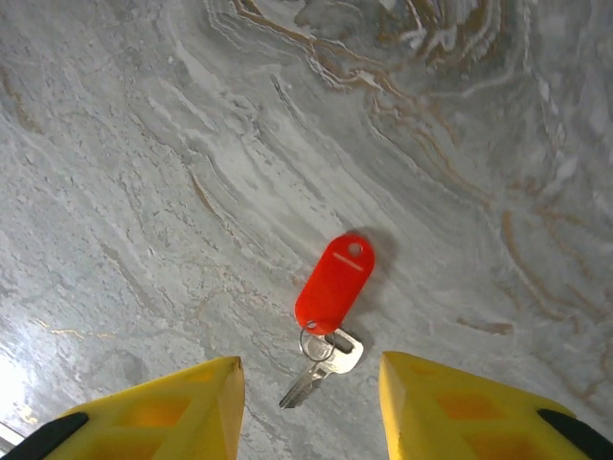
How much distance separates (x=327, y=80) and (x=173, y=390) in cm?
12.6

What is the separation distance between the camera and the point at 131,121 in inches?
6.56

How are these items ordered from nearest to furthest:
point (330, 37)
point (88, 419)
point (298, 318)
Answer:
point (88, 419)
point (330, 37)
point (298, 318)

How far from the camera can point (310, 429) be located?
184 millimetres

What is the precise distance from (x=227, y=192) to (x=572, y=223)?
143 millimetres

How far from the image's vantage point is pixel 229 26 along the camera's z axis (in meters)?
0.15

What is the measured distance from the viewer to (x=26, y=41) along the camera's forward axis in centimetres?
16.7

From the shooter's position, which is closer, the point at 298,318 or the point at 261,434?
the point at 298,318

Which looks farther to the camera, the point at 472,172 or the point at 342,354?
the point at 342,354

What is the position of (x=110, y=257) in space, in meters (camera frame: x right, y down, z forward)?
(-0.096, 0.013, 0.182)

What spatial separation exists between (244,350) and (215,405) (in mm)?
115

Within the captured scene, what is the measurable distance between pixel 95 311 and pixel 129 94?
0.358 feet

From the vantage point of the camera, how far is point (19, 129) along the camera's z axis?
17.6 centimetres

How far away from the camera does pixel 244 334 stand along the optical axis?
0.588ft

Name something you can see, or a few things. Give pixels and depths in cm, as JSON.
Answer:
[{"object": "loose red-tagged silver key", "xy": [330, 305], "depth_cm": 16.4}]

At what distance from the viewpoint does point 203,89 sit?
15.9cm

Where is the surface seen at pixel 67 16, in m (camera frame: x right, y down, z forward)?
(-0.105, -0.093, 0.162)

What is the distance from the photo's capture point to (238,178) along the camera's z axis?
0.540ft
